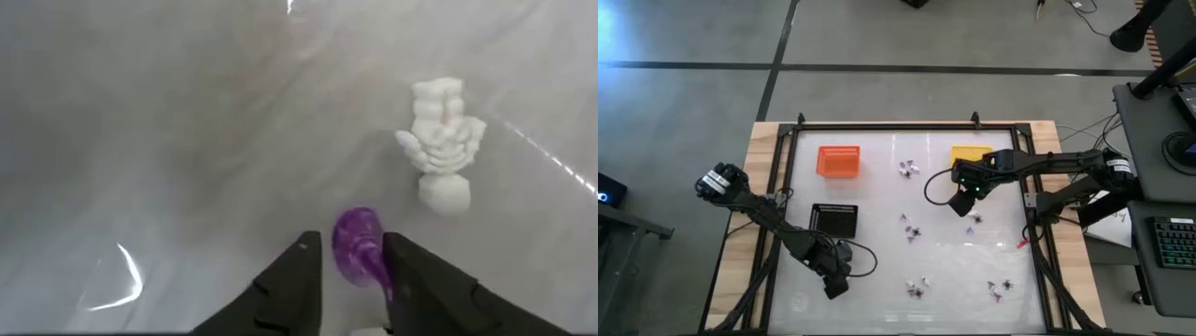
How far into the scene is the purple trinket at (358, 247), counting from the camera? Answer: ~10.7 cm
Depth estimate for the whitish trinket at (442, 147), please. Answer: ~9.8 cm
Which is at a greater distance from the camera, point (593, 153) or point (18, 266)? Answer: point (593, 153)
Would you say point (136, 70) or point (543, 192) is farther from the camera? Answer: point (543, 192)
Give the depth of point (447, 181) relative to the camera. Answer: ~10.1 cm
distance from the purple trinket at (358, 247) to point (447, 181)? Answer: ~2.9 cm
Give the depth of point (217, 230) relative to the camera. Answer: ~10.3 cm
What's the distance to point (144, 79) from the camera position? Answer: ~8.9 cm
